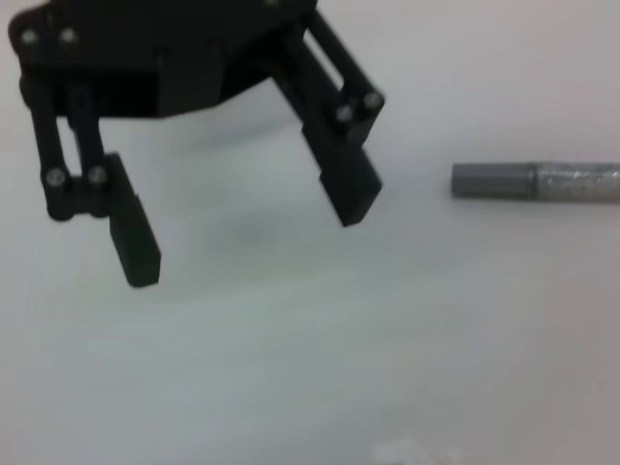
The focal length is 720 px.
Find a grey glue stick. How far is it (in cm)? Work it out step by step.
Position in the image: (537, 179)
Opposite edges: (535, 163), (535, 201)
Size in pixels = 201 - 163 = 38 px
True size ≈ 1.5 cm
Distance from the camera = focal length * true size / size in pixels = 720 * 1.5 / 38 = 28.4 cm
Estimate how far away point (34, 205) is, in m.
0.35
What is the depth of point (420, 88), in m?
0.34
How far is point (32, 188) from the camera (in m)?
0.36
